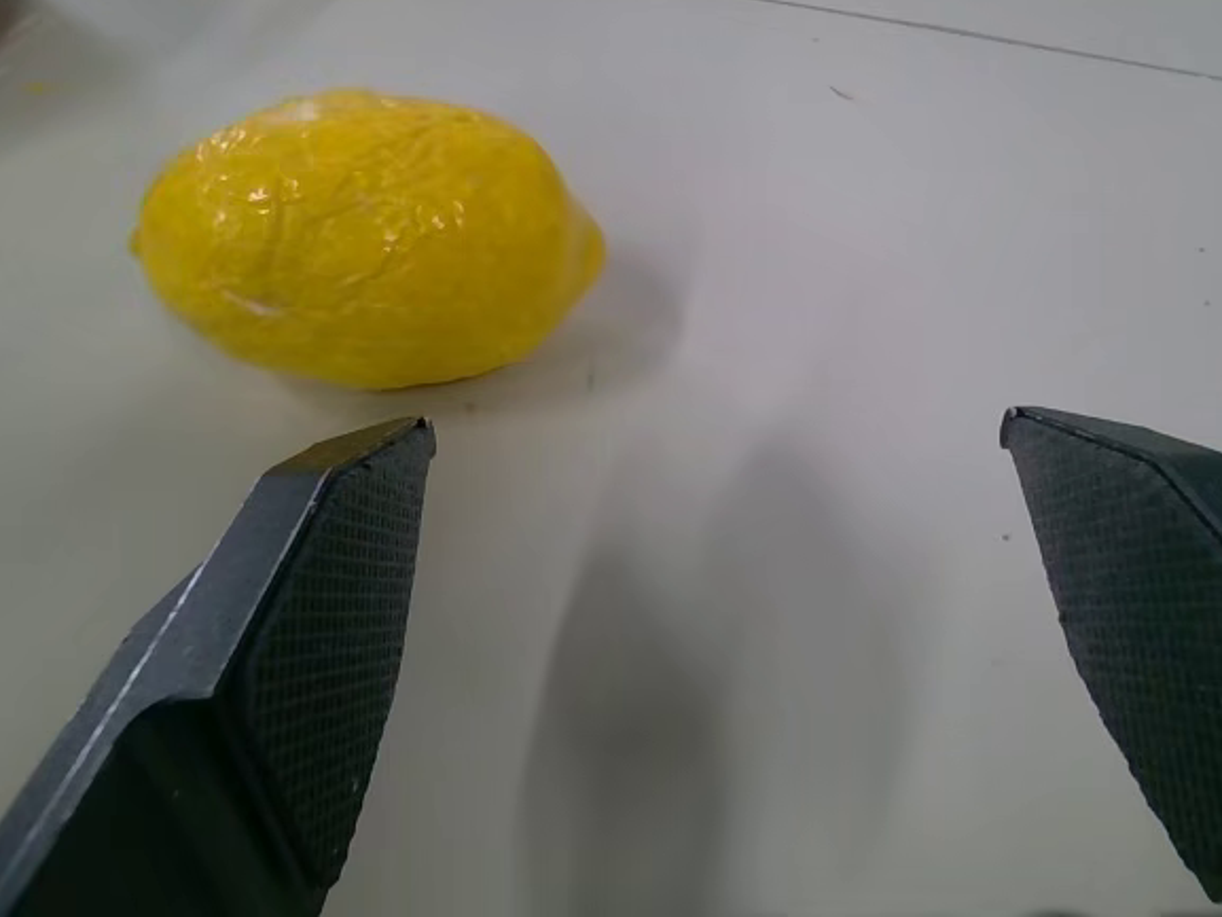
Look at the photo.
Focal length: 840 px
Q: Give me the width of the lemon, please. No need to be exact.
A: 51 millimetres
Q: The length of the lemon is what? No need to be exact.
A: 78 millimetres
